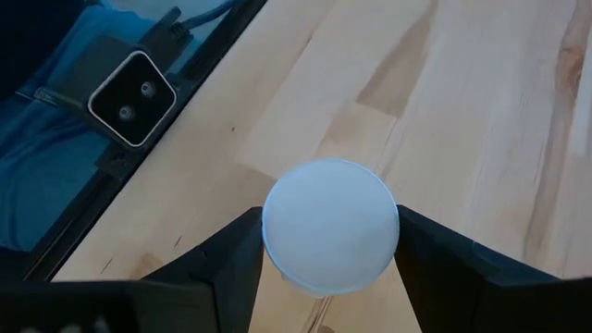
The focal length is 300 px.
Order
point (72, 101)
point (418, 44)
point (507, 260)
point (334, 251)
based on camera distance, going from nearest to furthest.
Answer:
point (507, 260) → point (334, 251) → point (72, 101) → point (418, 44)

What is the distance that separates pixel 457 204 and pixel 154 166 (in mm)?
175

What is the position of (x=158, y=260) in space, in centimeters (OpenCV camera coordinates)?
(-7.5, 4.9, 15.7)

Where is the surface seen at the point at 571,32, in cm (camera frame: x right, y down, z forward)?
(18.7, -9.3, 20.7)

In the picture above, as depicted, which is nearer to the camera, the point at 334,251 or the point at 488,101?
the point at 334,251

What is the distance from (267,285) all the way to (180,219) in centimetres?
6.1

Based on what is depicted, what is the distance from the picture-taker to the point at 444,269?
0.071m

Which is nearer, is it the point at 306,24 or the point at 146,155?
the point at 146,155

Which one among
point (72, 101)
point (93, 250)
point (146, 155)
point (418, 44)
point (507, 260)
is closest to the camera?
point (507, 260)

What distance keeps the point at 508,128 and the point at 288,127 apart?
13.3 centimetres

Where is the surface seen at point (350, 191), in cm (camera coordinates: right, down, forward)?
(1.6, 0.8, 9.8)

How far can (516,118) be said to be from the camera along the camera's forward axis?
182 millimetres

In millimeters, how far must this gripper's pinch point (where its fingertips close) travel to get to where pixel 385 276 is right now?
62

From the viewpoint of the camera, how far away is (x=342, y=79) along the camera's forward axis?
0.200 metres

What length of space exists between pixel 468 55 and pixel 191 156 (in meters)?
0.195

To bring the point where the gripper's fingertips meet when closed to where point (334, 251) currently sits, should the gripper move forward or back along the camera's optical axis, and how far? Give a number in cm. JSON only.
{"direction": "back", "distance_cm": 1.8}

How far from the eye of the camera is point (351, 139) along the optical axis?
181mm

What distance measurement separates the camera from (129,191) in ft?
0.572

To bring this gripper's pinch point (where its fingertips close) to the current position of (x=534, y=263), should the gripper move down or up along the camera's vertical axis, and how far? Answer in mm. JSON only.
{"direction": "down", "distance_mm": 29}

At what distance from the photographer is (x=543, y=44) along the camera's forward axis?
8.02 inches

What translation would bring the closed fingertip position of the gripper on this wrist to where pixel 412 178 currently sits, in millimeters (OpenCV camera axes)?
(52, -12, 60)

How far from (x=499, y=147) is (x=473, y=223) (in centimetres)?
5.2

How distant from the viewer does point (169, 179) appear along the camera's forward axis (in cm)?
17.6

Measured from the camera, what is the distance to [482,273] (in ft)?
0.198

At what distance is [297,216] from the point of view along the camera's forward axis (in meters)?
0.095

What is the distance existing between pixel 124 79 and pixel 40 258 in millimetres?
109
